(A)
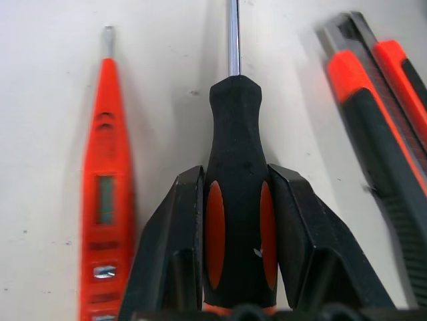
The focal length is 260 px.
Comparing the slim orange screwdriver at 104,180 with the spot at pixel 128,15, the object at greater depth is the spot at pixel 128,15.
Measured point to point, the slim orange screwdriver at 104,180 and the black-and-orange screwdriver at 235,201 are 4.5 cm apart.
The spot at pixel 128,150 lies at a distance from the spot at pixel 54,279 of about 5.1 cm.
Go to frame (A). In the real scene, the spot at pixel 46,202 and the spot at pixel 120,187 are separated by 3.1 cm, point to point.
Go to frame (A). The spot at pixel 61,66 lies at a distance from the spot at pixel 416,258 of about 15.4 cm.
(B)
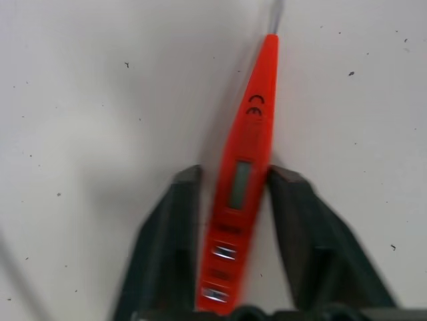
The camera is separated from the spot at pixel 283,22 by 9.7 cm.
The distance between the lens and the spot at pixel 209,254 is 9.9 cm.
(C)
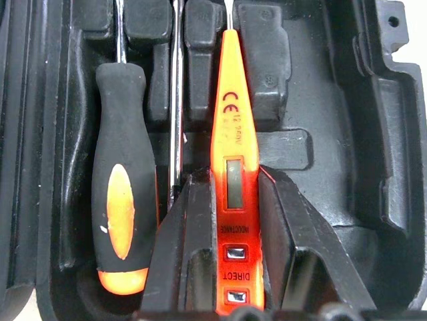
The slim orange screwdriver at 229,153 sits 8.9 cm from the camera.
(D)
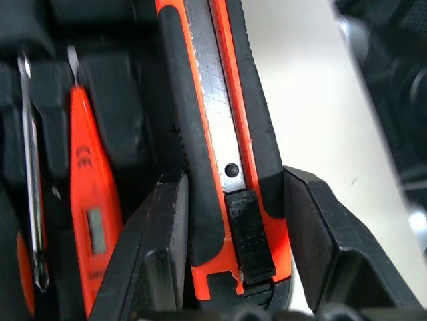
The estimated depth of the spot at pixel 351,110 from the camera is 16.8 cm.
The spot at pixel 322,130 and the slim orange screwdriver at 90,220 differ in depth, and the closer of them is the slim orange screwdriver at 90,220.
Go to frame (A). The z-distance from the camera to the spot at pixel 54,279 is 8.9 cm.
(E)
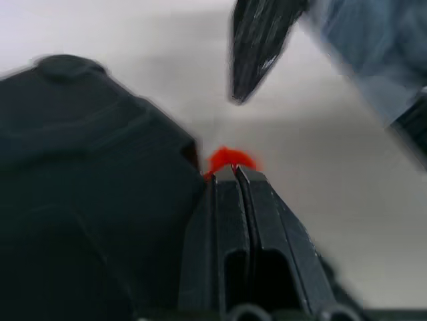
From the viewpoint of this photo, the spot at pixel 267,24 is 12.7 cm away.
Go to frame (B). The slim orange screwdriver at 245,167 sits 9.6 cm from the camera.
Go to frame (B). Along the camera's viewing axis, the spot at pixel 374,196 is 9.8 cm out.
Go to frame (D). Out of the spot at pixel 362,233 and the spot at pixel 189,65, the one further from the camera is the spot at pixel 189,65.
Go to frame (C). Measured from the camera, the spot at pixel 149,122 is 10.3 cm away.
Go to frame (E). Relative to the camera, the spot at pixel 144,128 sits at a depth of 10.6 cm.
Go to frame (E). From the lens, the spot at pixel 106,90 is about 12.0 cm away.
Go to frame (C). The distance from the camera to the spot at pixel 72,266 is 8.9 cm.
